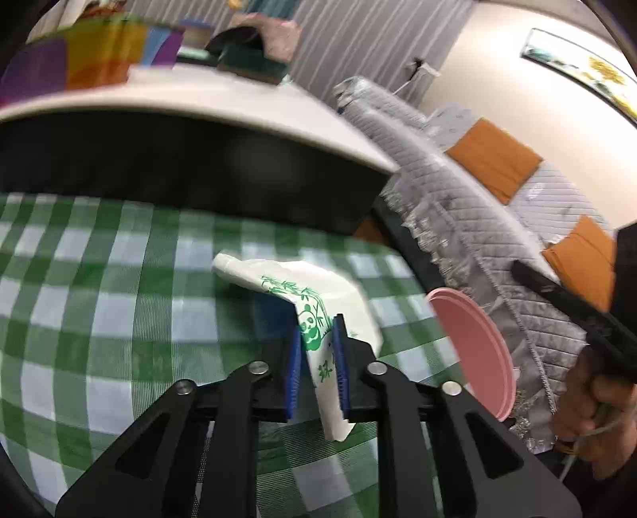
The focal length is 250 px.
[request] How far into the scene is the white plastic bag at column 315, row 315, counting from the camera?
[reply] around 119 mm
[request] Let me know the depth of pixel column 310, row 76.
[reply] around 1565 mm
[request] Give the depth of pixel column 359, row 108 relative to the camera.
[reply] around 1220 mm
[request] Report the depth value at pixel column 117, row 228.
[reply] around 152 mm
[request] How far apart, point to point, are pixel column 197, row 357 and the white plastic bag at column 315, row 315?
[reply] around 77 mm
